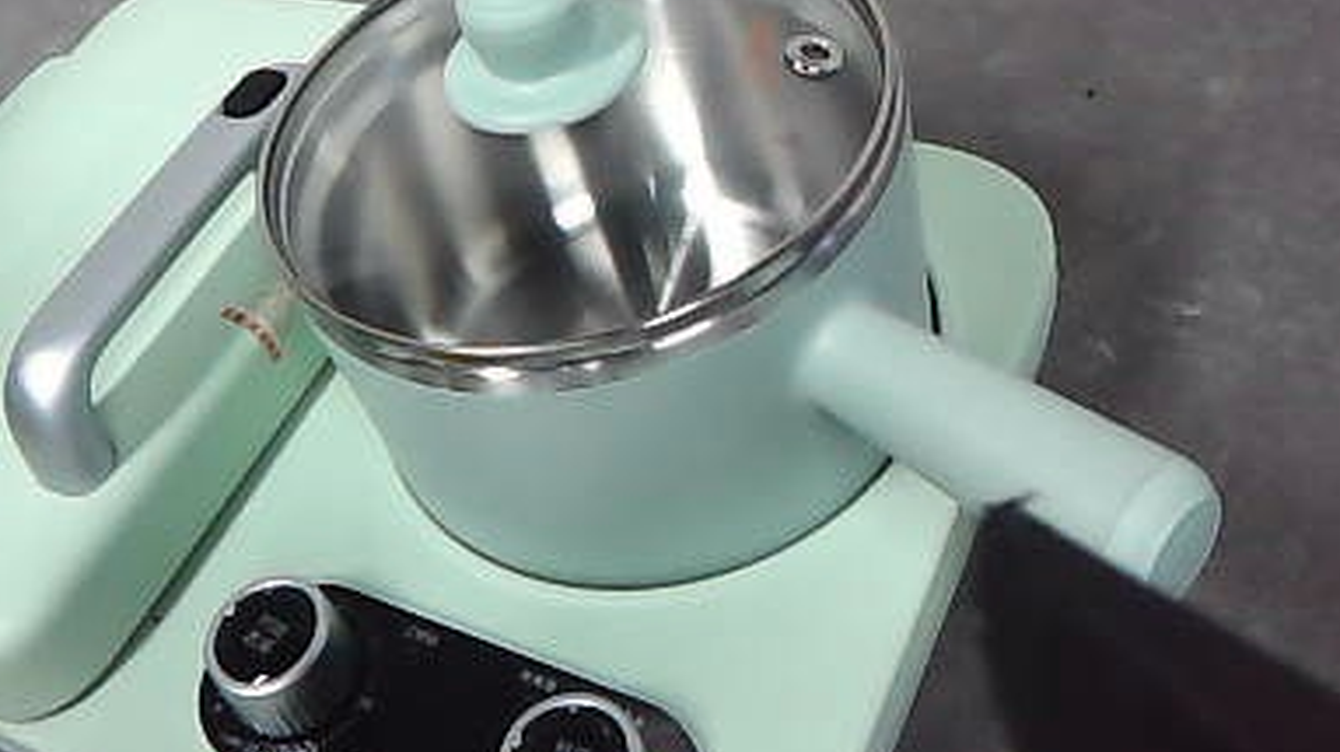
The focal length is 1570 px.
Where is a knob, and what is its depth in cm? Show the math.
Position in the image: (278, 652)
Opposite edges: (228, 604), (337, 713)
Apparent size = √((337 − 228)² + (713 − 604)²) = 154 px
True size ≈ 3.8 cm
Distance from the camera = focal length × true size ÷ apparent size = 1570 × 3.8 ÷ 154 = 38.7 cm
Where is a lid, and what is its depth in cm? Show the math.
Position in the image: (558, 162)
Opposite edges: (287, 274), (876, 15)
Apparent size = √((876 − 287)² + (274 − 15)²) = 643 px
True size ≈ 15.0 cm
Distance from the camera = focal length × true size ÷ apparent size = 1570 × 15.0 ÷ 643 = 36.6 cm
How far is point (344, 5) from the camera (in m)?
0.532
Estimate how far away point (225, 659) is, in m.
0.381
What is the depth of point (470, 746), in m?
0.364
